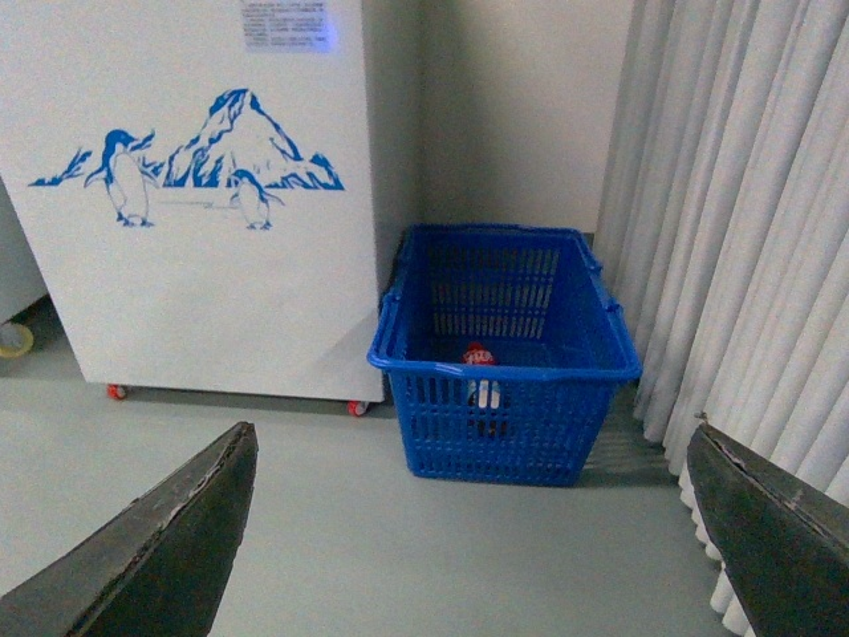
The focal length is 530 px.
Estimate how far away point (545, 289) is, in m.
1.03
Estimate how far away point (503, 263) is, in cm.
100.5
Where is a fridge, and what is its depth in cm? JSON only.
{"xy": [207, 155], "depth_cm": 68.2}
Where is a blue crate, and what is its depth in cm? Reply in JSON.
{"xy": [520, 291], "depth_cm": 103.1}
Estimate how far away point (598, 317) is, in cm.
77.3
